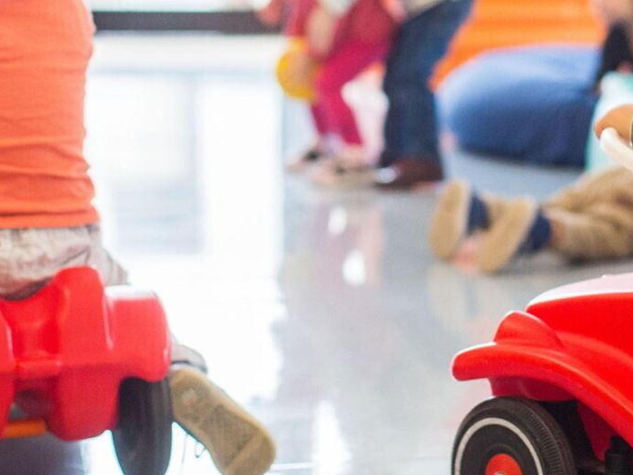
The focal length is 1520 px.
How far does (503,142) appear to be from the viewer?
4111mm

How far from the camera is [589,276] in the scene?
2833mm

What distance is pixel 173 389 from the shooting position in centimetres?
173

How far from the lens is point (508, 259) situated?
2821mm

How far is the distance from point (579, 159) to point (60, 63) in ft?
7.77

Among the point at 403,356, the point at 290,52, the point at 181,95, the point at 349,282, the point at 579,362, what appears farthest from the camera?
the point at 181,95

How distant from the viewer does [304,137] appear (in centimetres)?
449

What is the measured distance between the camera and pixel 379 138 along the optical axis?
14.7 feet

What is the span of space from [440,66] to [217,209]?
2147 mm

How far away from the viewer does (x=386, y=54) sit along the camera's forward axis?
12.9 feet

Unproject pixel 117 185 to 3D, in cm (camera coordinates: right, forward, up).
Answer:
(-47, 364, 12)

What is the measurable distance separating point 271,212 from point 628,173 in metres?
0.85

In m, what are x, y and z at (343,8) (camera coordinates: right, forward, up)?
(0.07, 3.76, 0.57)

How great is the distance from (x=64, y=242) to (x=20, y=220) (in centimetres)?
6

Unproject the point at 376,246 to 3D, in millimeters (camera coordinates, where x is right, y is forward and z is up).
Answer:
(122, 3092, -18)

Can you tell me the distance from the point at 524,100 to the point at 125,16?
3.22 m

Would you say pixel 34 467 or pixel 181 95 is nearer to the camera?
pixel 34 467

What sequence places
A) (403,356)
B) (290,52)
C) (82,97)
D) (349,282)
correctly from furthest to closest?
(290,52), (349,282), (403,356), (82,97)

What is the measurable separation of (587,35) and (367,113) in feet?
2.89

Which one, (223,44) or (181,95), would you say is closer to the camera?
(181,95)

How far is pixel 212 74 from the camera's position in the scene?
232 inches

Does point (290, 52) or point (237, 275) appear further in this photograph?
point (290, 52)

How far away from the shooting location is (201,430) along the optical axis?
5.69 ft
